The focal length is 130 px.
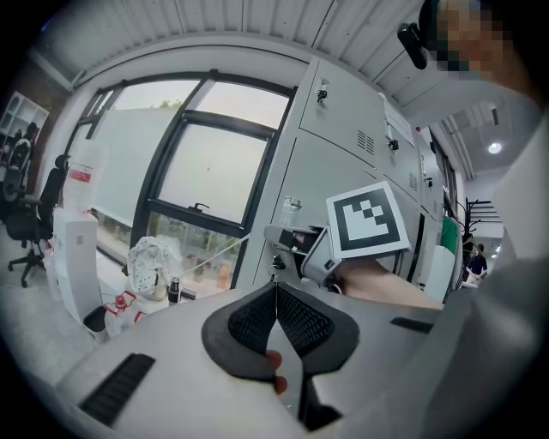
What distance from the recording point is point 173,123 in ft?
2.567

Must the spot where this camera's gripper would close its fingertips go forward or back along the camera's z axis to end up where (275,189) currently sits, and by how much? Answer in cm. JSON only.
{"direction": "forward", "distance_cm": 15.0}

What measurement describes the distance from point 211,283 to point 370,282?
1.139 m

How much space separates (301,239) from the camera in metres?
0.157

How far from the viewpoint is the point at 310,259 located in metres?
0.123

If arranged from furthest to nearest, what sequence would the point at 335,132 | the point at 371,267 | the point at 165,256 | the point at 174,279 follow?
1. the point at 165,256
2. the point at 174,279
3. the point at 335,132
4. the point at 371,267

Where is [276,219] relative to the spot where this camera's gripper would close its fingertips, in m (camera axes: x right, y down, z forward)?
(-0.008, -0.053, 0.150)

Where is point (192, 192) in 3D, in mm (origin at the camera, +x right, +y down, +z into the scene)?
(-649, -203, 884)

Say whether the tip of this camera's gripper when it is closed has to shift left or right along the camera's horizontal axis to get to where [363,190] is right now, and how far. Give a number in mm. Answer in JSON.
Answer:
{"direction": "right", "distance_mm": 73}

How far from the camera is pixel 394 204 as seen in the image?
0.280 ft

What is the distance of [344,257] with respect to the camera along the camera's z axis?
9.9cm

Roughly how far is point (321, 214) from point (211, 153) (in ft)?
3.325

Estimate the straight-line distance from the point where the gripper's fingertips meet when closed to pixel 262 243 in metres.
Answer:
0.148

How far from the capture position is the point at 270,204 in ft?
0.846

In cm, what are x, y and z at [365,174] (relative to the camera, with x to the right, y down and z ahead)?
(24.6, -12.2, 30.4)

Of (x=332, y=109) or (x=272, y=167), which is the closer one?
(x=272, y=167)

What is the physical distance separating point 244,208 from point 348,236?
0.914 meters

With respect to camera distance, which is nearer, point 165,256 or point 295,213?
point 295,213

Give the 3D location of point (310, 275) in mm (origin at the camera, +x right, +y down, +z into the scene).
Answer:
(35, 58, 122)

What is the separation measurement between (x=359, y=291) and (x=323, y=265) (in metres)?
0.049

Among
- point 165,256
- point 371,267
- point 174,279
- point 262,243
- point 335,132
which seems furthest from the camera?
point 165,256

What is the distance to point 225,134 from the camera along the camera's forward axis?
3.008 feet

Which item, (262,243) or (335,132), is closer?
(262,243)

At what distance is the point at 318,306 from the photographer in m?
0.065

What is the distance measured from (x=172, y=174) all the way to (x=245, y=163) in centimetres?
61.9

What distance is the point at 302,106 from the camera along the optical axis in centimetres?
27.5

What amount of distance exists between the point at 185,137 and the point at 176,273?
1132 mm
